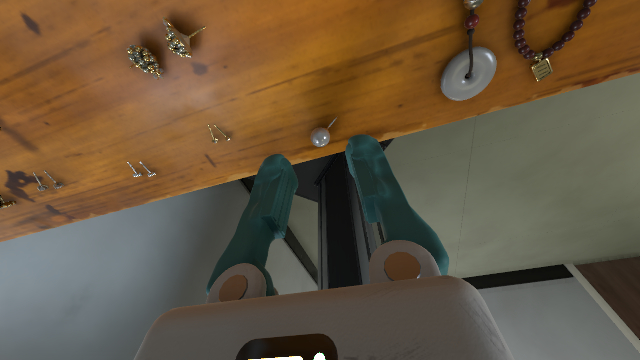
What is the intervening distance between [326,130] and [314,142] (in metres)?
0.010

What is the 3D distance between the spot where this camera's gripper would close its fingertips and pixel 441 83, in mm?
79

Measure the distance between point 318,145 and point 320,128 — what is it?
0.010m

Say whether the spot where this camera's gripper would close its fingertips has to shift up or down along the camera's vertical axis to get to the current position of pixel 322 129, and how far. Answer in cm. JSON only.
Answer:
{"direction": "up", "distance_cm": 2.2}

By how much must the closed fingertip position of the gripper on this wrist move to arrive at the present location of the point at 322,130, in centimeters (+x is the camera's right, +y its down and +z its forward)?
(0.1, -2.1, 1.6)

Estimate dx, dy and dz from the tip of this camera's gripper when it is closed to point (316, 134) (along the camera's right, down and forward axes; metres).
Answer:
(-0.002, -0.018, 0.016)

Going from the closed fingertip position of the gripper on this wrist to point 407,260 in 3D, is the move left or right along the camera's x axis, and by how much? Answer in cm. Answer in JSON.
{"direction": "right", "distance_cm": 2.3}

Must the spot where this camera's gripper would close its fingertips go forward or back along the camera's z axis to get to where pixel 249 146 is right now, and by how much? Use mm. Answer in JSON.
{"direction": "forward", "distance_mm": 32}

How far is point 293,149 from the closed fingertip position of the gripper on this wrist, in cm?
4.0

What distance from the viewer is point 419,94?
13.3 cm

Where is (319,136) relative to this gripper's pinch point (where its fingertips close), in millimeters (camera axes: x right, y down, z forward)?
(-1, -17, 15)

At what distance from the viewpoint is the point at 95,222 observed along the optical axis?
0.476 meters

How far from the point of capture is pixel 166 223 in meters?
0.626

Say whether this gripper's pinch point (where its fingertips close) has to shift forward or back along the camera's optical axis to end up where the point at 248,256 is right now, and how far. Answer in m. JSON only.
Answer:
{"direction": "back", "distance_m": 0.041}

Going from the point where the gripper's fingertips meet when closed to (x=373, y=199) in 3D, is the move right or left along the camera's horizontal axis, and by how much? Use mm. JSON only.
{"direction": "right", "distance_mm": 20}

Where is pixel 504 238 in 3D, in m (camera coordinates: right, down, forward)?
(1.147, 0.364, 1.443)

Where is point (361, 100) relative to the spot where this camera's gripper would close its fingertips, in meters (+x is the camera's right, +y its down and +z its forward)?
(0.024, -0.037, 0.012)

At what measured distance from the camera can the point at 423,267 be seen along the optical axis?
0.199 feet

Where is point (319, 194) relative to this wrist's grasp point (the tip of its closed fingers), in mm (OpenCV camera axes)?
(-2, 55, 614)
